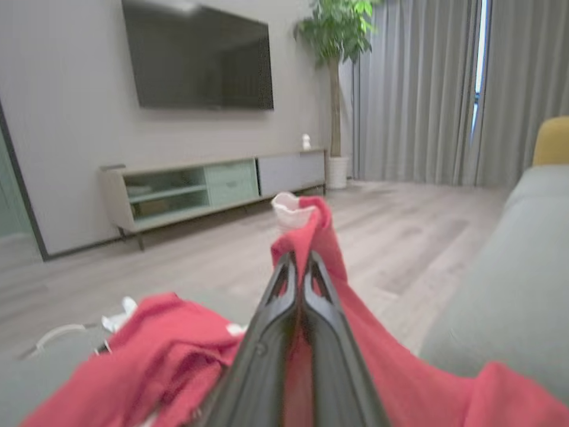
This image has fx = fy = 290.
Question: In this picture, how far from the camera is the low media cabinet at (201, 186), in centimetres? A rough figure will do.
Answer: 212 centimetres

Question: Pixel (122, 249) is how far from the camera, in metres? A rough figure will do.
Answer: 1.94 metres

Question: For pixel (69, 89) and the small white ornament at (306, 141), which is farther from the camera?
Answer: The small white ornament at (306, 141)

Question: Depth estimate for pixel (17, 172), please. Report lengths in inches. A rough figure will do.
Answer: 65 inches

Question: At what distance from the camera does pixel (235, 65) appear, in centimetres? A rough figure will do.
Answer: 247 centimetres

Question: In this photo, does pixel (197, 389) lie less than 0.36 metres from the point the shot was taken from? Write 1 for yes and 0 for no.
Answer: 1

